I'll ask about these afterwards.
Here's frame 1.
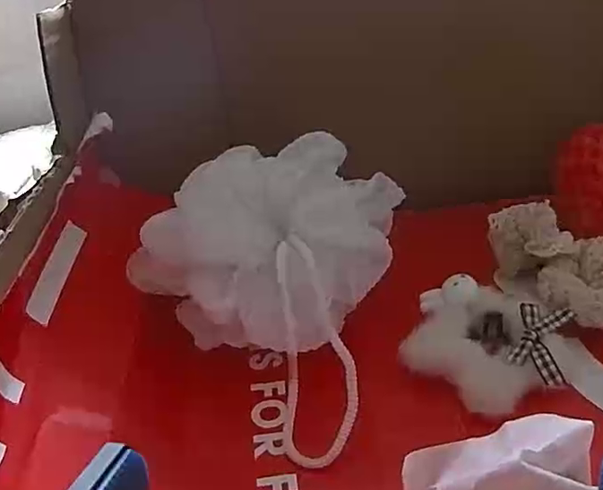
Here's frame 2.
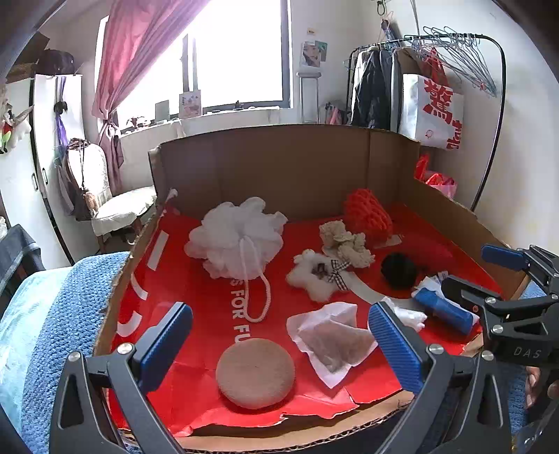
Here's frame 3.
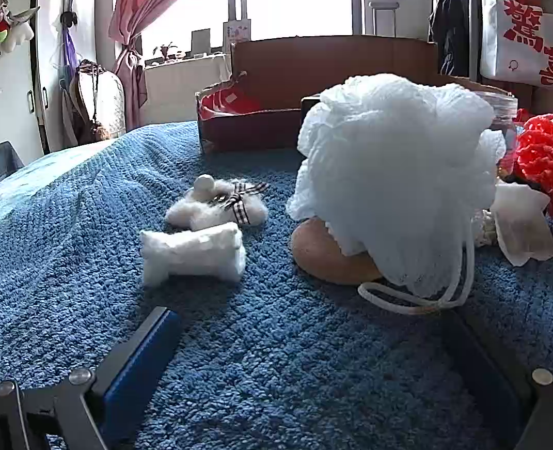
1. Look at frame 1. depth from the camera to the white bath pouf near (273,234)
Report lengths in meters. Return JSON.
{"answer_m": 0.189}
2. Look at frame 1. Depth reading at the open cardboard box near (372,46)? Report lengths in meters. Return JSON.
{"answer_m": 0.248}
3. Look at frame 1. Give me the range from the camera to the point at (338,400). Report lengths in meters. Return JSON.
{"answer_m": 0.184}
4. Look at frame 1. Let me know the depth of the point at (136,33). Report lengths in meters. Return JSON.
{"answer_m": 0.235}
